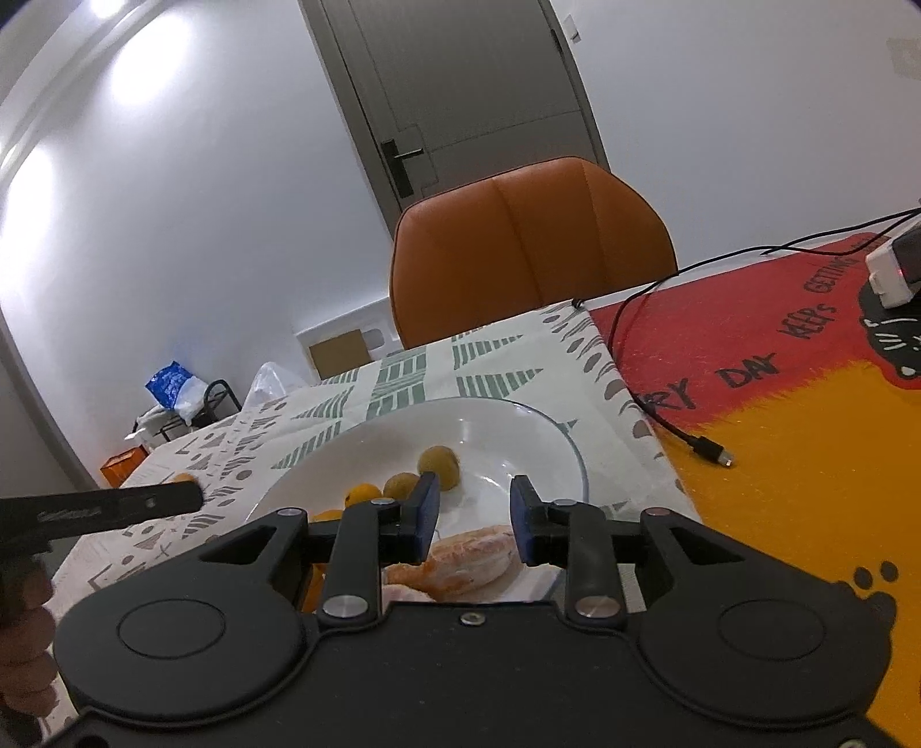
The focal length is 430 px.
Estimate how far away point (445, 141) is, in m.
1.428
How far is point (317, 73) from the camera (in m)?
1.266
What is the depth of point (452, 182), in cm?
150.0
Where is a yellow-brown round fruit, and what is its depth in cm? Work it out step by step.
Position in the image: (439, 461)
Endpoints: (423, 452), (459, 479)
Apparent size = √((459 - 423)² + (479 - 452)²) = 45 px
True size ≈ 2.7 cm
Distance = focal length × true size / apparent size = 430 × 2.7 / 45 = 25.8 cm
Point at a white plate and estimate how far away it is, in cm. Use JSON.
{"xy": [500, 440], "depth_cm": 25.3}
